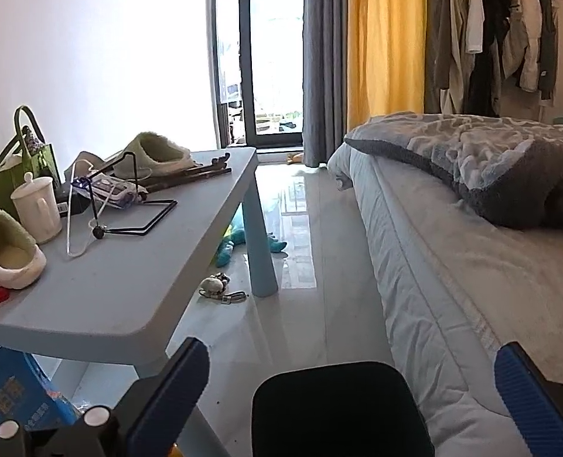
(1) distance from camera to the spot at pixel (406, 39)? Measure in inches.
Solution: About 70.1 in.
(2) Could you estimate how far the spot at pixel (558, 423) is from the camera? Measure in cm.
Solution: About 6.0 cm.
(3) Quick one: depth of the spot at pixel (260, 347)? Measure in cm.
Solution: It's 92.8 cm away.
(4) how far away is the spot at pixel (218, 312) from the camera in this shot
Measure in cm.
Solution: About 107.5 cm from the camera.
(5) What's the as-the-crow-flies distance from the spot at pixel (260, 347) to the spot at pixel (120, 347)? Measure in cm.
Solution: It's about 61.8 cm.
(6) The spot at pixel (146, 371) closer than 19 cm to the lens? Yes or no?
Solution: No.
